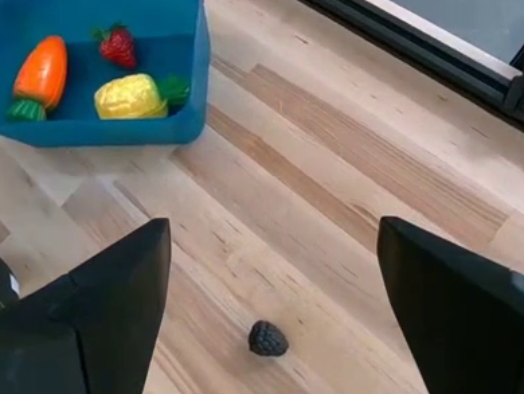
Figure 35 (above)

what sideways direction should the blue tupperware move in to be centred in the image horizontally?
Right
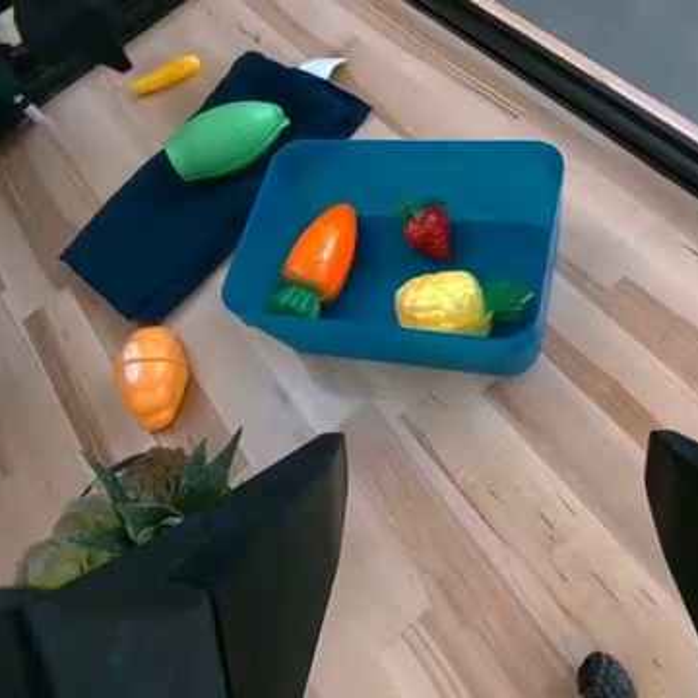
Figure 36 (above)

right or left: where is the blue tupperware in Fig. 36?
Right
